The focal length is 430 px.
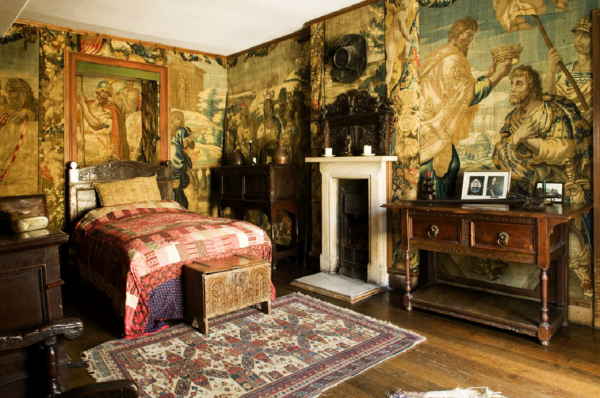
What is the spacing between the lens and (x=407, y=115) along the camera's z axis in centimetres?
427

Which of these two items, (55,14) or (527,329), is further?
(55,14)

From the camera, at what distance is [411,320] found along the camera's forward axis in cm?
354

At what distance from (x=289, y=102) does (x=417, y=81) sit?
200 cm

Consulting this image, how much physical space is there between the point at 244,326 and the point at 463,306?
180 centimetres

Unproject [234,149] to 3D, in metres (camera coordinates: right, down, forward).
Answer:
(-1.03, -0.78, 6.69)

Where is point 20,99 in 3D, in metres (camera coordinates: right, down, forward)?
(-3.25, -1.16, 4.95)

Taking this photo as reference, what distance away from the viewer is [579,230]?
337cm

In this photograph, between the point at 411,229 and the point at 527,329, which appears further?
the point at 411,229

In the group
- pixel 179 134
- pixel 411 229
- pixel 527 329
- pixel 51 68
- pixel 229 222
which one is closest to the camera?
pixel 527 329

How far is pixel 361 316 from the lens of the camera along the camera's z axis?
362 centimetres

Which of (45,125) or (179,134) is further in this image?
(179,134)

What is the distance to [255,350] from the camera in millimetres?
3014

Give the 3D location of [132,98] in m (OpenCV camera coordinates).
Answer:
(-2.42, -1.45, 6.12)

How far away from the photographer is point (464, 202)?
139 inches

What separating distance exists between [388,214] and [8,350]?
11.2ft

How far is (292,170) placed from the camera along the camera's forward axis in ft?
18.2

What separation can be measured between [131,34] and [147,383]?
4586 millimetres

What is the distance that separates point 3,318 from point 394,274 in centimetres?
343

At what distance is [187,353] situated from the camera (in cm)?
298

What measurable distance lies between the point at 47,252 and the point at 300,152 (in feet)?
13.1

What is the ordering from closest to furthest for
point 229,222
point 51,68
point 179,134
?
point 229,222, point 51,68, point 179,134

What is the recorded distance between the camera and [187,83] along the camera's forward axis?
6.34 meters
